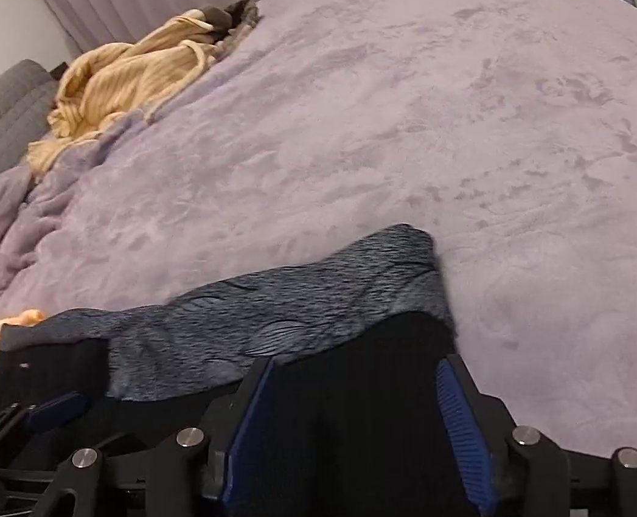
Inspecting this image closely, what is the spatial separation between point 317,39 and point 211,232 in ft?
1.452

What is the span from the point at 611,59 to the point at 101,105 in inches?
40.77

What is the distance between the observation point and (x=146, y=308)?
264 mm

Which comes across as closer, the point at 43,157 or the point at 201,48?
the point at 43,157

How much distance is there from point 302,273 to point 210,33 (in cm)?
96.9

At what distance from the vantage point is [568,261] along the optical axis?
0.545ft

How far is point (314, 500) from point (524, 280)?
5.82 inches

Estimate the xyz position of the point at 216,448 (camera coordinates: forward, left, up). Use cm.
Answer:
(7.1, 2.3, -4.0)

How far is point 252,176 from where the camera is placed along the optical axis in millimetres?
351

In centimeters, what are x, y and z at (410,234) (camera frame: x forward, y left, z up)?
(19.5, -4.9, 1.3)

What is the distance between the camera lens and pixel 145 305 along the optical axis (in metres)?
0.307

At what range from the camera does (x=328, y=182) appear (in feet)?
0.964

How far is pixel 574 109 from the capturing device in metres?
0.228

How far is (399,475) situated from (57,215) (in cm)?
76.2

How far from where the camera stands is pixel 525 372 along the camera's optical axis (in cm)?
14.7

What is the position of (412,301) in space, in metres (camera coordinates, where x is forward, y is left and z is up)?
(0.173, -0.044, -0.020)

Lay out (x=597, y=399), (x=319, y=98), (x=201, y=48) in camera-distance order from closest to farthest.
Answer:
(x=597, y=399) → (x=319, y=98) → (x=201, y=48)

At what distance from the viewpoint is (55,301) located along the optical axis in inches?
15.83

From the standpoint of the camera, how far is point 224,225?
0.322 metres

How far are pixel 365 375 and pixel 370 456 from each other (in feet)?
0.120

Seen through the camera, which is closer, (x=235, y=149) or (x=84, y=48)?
(x=235, y=149)

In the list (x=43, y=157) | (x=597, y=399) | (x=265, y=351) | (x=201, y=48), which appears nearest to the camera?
(x=597, y=399)
